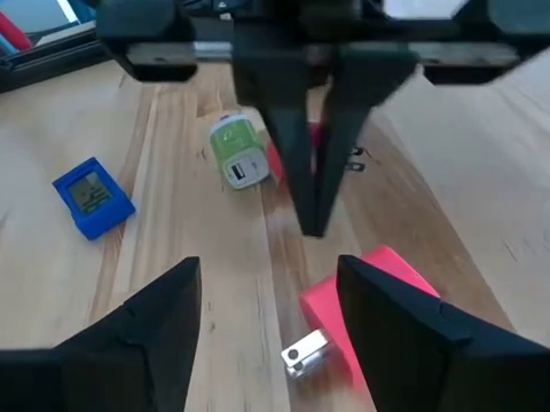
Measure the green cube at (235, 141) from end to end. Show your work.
Actual span ≈ 4.5 cm
Edges: (227, 116), (250, 185)
Span in the image = √((250 − 227)² + (185 − 116)²) = 73 px
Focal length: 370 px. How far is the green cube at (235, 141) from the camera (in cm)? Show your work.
Depth = focal length × actual span ÷ span in the image = 370 × 4.5 ÷ 73 = 22.8 cm
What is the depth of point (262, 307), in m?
0.169
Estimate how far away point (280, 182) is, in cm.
22.1
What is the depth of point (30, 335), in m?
0.192
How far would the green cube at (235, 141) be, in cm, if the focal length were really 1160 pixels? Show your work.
Depth = focal length × actual span ÷ span in the image = 1160 × 4.5 ÷ 73 = 71.5 cm
